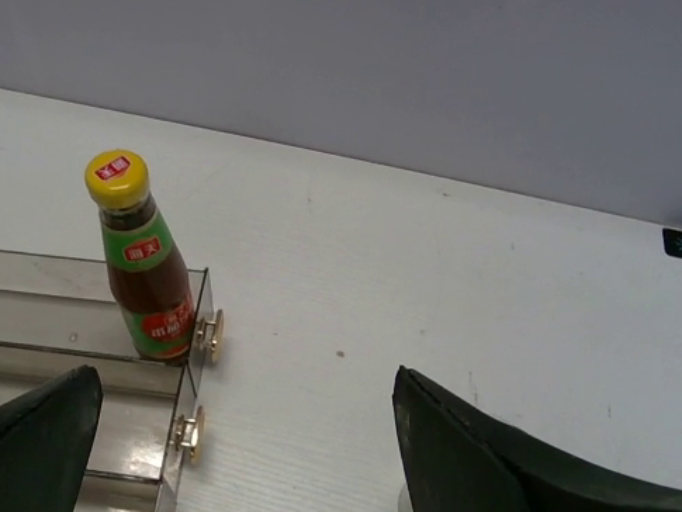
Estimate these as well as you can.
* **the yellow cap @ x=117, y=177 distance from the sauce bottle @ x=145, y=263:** 6.0 centimetres.
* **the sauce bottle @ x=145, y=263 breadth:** 4.2 centimetres.
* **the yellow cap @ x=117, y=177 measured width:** 3.2 centimetres.
